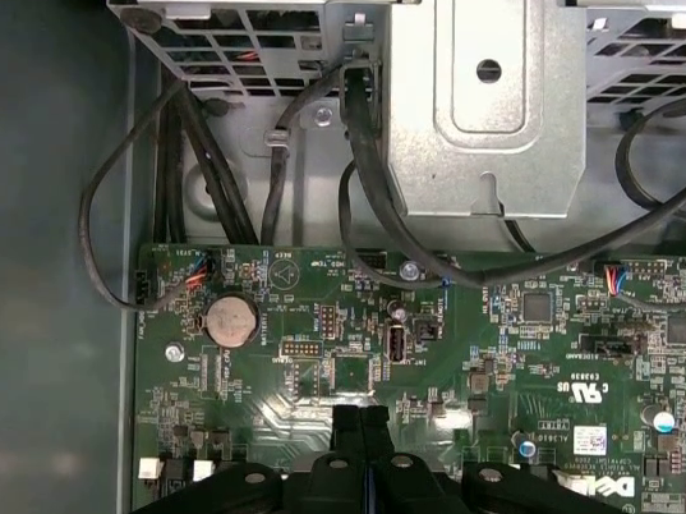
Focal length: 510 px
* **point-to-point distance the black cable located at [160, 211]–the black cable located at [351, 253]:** 86 mm
